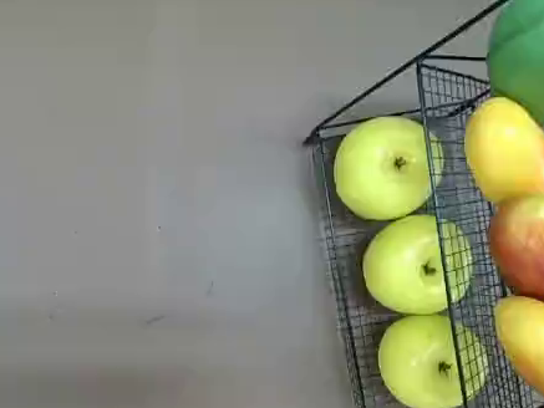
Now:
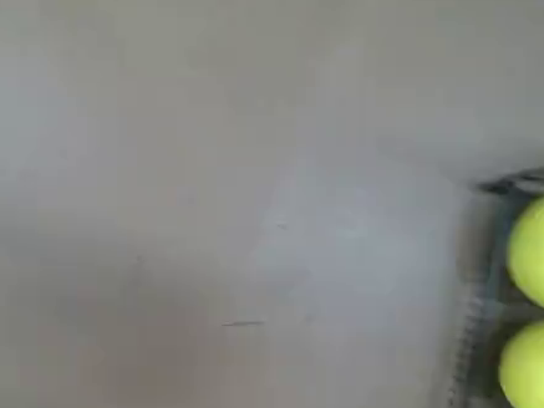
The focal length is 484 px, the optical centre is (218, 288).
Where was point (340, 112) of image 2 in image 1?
[170, 122]
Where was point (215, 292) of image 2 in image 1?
[124, 303]
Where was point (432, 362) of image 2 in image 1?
[316, 294]
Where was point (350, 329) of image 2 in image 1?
[243, 292]
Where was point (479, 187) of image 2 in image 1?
[301, 144]
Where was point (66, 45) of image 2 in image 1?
out of view
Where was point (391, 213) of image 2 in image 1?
[240, 188]
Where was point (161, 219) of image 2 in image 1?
[55, 259]
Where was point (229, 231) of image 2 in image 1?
[116, 249]
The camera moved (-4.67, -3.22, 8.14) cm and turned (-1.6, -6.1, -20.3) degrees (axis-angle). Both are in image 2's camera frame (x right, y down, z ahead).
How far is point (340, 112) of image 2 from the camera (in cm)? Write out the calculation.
Same point in image 1: (170, 122)
Lens distortion: small
Corrected for the turn = (170, 122) rotated by (1.6, 6.1, 20.3) degrees = (284, 109)
Shift in x = 284 - 340 = -56 px
Pixels from centre = 284 - 218 = 66 px
Depth = (focal length * move right - pixels from centre * move ahead) / shift = (484 * (-4.67) - 66 * 8.14) / (-56) = (-2260.28 - 537.24) / (-56) = -2797.52 / (-56) = 50.0 cm
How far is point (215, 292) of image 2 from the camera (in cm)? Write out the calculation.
Same point in image 1: (124, 303)
Lens distortion: small
Corrected for the turn = (124, 303) rotated by (1.6, 6.1, 20.3) degrees = (178, 266)
Shift in x = 178 - 215 = -37 px
Pixels from centre = 178 - 218 = -40 px
Depth = (focal length * move right - pixels from centre * move ahead) / shift = (484 * (-4.67) - (-40) * 8.14) / (-37) = (-2260.28 - (-325.6)) / (-37) = -1934.68 / (-37) = 52.3 cm
